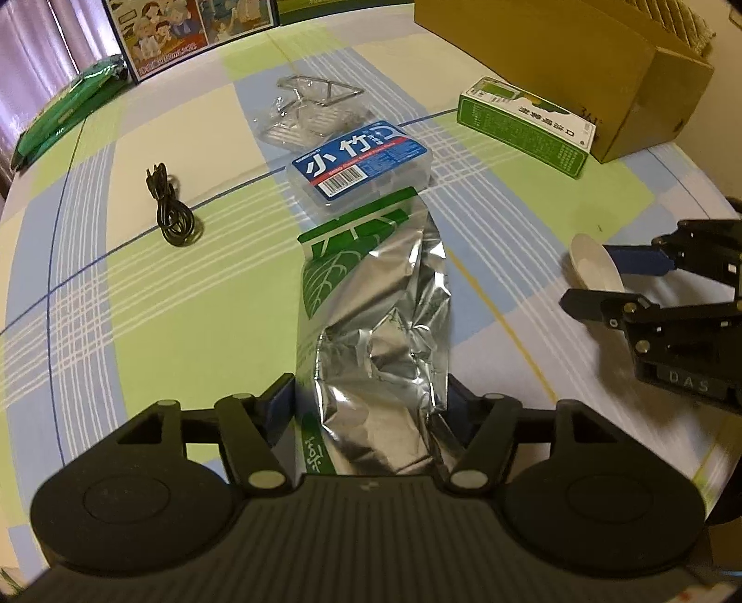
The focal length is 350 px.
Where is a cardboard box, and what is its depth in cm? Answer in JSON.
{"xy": [493, 107], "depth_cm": 22.8}
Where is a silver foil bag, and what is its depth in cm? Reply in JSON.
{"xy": [372, 352], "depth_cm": 12.6}
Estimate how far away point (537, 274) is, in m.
0.192
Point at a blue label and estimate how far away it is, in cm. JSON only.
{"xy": [351, 160], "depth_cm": 19.7}
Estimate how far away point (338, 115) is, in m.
0.230
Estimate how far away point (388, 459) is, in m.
0.108
